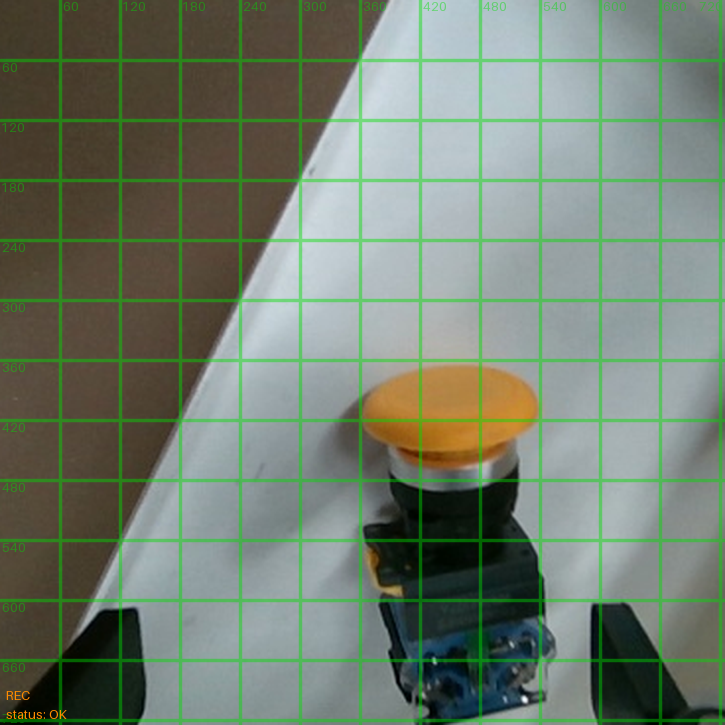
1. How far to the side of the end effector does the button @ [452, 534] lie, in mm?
Right: 19mm.
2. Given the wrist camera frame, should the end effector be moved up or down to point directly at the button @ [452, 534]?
Up.
